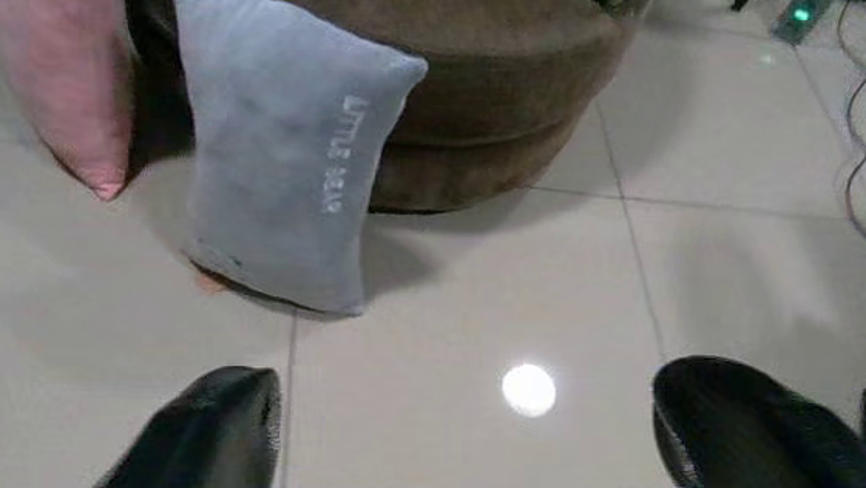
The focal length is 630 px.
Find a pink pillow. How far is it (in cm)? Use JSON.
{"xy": [59, 20], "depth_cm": 75.5}
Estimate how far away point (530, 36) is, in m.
0.732
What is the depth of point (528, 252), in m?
1.023
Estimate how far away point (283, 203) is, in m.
0.715
